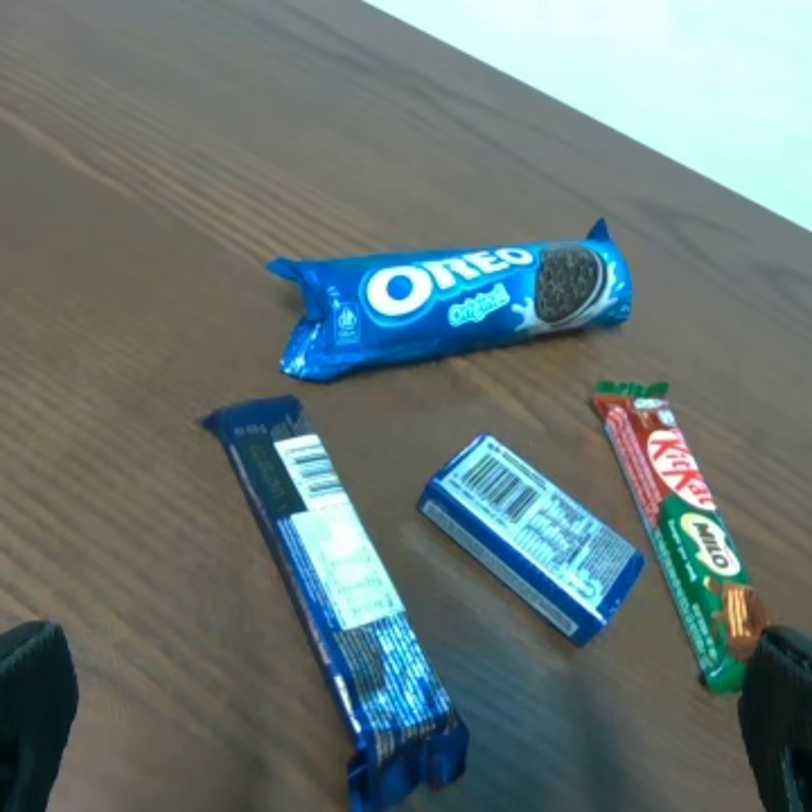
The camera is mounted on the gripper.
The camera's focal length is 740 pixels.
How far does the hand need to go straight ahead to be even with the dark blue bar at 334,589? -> 0.106m
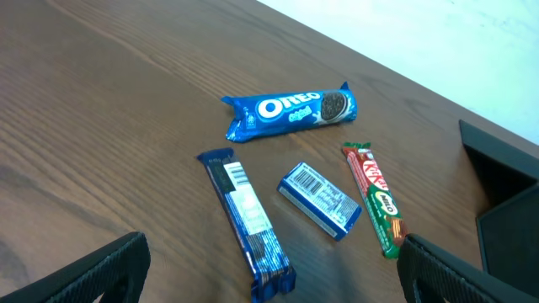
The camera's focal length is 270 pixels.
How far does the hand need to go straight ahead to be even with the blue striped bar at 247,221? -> 0.104m
